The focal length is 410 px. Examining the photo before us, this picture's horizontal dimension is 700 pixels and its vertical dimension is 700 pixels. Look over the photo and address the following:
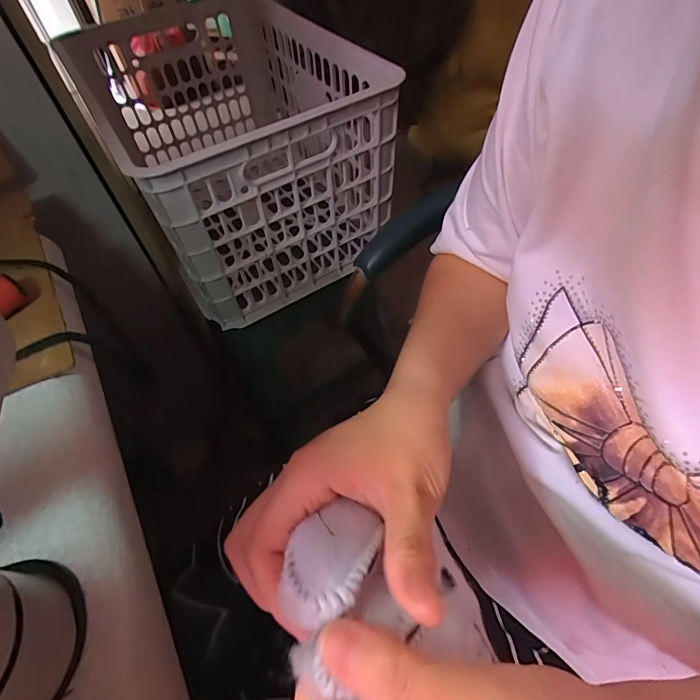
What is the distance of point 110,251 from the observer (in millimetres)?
562

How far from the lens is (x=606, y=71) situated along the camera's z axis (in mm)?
164

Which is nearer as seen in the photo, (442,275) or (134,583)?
(134,583)

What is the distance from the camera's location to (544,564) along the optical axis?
33.2cm

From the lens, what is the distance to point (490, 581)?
34.7cm

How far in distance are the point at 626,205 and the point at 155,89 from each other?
2.719 ft

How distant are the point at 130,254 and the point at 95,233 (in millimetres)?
58

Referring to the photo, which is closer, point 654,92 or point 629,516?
point 654,92

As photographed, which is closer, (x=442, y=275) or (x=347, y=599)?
(x=347, y=599)

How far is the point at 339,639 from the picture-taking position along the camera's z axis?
0.138 metres

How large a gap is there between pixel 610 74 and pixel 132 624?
1.058ft

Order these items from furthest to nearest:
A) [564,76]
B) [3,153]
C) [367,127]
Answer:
[367,127] → [3,153] → [564,76]

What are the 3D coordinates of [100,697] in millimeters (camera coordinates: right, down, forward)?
(-105, 147, 176)

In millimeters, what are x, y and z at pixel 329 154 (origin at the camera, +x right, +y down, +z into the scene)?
(-25, -239, 496)

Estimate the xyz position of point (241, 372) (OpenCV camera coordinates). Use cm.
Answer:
(-21.8, 4.4, 82.5)

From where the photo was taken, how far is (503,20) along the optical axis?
42.43 inches

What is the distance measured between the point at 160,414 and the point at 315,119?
0.581m

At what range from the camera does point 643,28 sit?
0.504ft

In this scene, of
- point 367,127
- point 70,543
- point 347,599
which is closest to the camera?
point 347,599

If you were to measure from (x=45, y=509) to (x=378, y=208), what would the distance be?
1.752 feet

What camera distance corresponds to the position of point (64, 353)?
274 millimetres

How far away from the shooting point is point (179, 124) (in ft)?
2.584

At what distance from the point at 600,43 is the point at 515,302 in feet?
0.427
